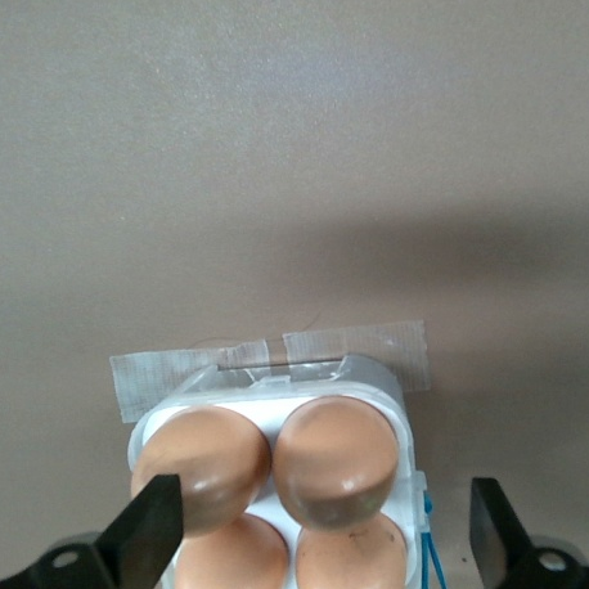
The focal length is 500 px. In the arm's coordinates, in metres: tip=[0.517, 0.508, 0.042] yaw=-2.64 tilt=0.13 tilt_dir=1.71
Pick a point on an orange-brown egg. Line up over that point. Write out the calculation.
Orange-brown egg: at (338, 461)
Spot straight below the gripper: (330, 489)
Gap right in the image ≈ 0.004 m
Gap up in the image ≈ 0.013 m
Image right, in the arm's axes = (cos(yaw), sin(yaw)) = (cos(-2.64), sin(-2.64)) = (-0.877, -0.481)
Image up, in the arm's axes = (-sin(yaw), cos(yaw)) = (0.481, -0.877)
Move = gap right × image right + gap up × image up = 0.004 × (-0.877, -0.481) + 0.013 × (0.481, -0.877) = (0.003, -0.013) m
Goal = tip + move = (0.517, 0.508) + (0.003, -0.013) = (0.520, 0.495) m
Distance to move = √(0.003² + (-0.013)²) = 0.013 m
Lined up already (within 0.02 m)? 0.013 < 0.02, so yes
